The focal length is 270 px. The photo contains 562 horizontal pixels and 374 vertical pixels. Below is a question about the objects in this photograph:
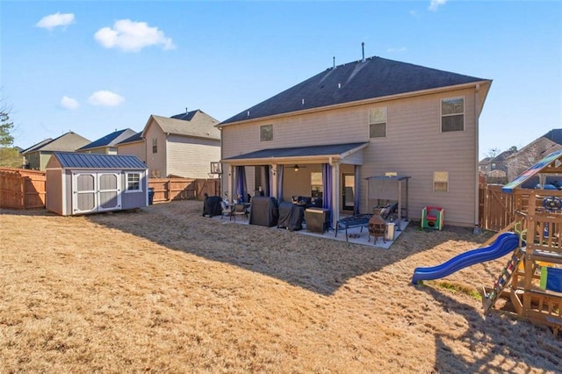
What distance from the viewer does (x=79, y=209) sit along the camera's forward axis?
1166 cm

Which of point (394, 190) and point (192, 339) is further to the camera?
point (394, 190)

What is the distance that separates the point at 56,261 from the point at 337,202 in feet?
25.0

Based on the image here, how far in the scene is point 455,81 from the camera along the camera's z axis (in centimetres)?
970

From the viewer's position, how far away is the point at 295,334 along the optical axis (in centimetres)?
329

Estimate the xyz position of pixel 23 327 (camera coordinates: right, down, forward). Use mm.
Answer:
(-2846, 1547, 2959)

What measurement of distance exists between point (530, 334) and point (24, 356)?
6.01 meters

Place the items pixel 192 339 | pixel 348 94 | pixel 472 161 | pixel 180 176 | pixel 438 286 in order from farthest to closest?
pixel 180 176, pixel 348 94, pixel 472 161, pixel 438 286, pixel 192 339

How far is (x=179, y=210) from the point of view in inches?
574

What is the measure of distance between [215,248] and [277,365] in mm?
4961

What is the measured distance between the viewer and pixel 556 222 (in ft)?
13.0

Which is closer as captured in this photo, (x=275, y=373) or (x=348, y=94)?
(x=275, y=373)

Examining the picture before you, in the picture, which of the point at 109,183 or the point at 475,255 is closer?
the point at 475,255

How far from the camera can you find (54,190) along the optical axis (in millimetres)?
11930

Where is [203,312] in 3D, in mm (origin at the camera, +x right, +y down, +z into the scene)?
(-1059, 1718, 3652)

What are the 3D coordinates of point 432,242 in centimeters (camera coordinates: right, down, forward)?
(458, 169, 810)

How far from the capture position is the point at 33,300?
3.55m

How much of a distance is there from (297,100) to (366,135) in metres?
4.65

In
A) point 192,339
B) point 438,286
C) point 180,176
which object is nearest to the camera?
point 192,339

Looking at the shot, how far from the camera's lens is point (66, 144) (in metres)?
37.8

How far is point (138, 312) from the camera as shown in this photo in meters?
3.53

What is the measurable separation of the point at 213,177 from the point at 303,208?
48.5 ft

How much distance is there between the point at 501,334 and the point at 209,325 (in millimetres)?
3956
